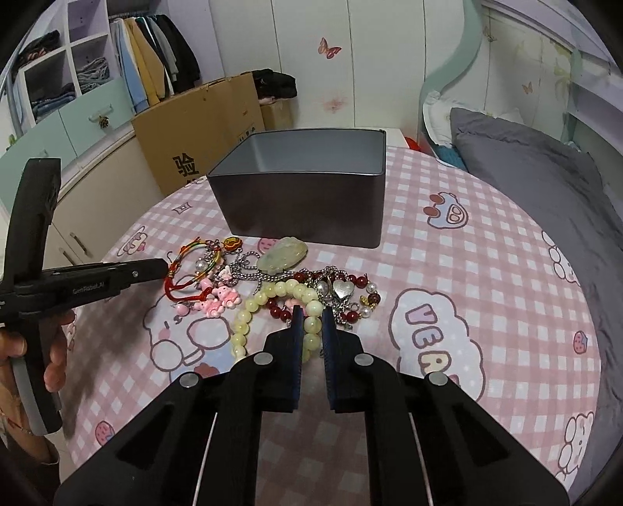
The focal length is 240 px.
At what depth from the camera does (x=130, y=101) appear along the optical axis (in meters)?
0.685

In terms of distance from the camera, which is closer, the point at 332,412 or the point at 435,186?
the point at 332,412

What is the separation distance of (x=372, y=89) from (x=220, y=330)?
1374 mm

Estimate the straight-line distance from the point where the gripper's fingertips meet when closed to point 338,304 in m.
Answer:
0.035

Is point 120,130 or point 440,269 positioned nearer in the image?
point 440,269

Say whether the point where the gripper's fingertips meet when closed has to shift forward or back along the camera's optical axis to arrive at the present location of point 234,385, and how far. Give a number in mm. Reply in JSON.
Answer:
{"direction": "back", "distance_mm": 65}

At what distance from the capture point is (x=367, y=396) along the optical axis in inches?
2.62

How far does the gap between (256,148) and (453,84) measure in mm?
1336

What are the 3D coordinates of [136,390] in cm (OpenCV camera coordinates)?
(-13.1, 10.3, 12.4)

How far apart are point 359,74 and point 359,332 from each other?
135.1 cm

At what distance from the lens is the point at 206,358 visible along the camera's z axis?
144mm

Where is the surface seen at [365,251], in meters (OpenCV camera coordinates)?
(0.044, -0.002, 0.192)

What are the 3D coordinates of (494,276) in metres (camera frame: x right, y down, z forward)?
(0.151, 0.019, 0.155)

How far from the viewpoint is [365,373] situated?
74mm

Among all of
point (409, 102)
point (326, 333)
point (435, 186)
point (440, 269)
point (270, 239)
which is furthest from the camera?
point (409, 102)

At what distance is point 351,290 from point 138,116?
1.001 metres

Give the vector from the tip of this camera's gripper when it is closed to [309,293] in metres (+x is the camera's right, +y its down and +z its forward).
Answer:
(-0.002, -0.011, 0.023)

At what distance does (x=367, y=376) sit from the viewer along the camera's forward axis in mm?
72

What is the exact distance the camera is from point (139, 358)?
0.143 m

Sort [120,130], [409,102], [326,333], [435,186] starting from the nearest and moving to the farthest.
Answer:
[326,333]
[435,186]
[120,130]
[409,102]

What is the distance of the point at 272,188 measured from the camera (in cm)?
17.3

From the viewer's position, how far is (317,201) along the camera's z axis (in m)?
0.172

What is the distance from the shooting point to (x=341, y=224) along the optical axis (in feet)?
0.598

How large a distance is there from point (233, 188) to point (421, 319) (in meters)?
0.171

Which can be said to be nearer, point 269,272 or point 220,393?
point 220,393

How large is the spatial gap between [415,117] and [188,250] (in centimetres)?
139.3

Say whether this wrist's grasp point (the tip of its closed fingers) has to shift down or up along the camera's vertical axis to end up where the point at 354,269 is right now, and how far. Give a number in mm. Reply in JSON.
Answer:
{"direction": "up", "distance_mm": 24}
